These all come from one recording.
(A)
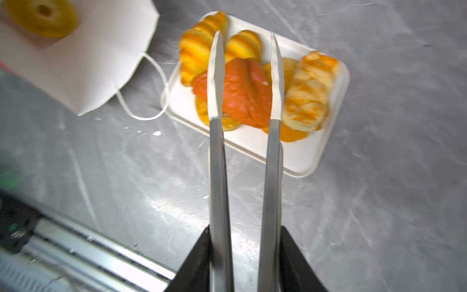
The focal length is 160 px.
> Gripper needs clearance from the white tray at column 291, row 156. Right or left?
Left.
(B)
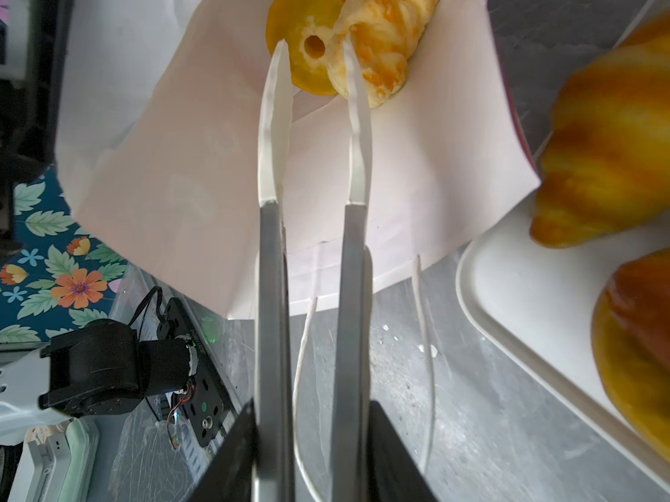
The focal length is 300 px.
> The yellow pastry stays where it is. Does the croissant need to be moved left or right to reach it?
Left.
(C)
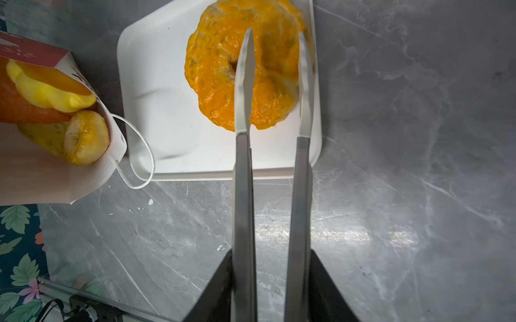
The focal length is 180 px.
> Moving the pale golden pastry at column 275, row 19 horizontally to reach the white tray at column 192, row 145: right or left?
Left.
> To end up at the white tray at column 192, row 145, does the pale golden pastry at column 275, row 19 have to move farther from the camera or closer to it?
Farther.
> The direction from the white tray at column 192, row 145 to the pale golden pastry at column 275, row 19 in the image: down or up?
Up.
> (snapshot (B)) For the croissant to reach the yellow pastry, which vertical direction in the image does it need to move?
Up.
